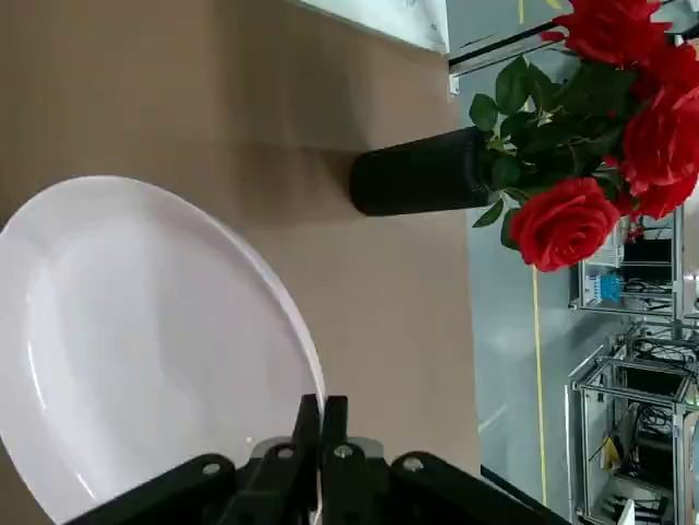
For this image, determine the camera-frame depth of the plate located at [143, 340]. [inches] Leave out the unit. 7.1
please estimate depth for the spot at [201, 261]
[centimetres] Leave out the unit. 16.2
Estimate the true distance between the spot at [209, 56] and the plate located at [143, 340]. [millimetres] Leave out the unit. 378
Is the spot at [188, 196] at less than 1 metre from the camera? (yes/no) Yes
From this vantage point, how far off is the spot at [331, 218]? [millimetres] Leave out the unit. 579
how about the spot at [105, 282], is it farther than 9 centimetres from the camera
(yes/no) Yes
